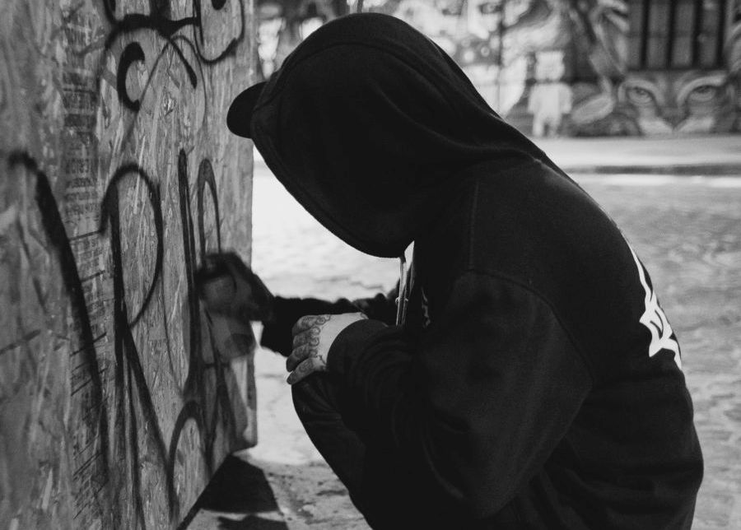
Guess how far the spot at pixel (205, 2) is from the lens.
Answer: About 1.85 m
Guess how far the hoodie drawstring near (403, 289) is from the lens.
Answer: About 1.61 m
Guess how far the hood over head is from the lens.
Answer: About 1.38 m
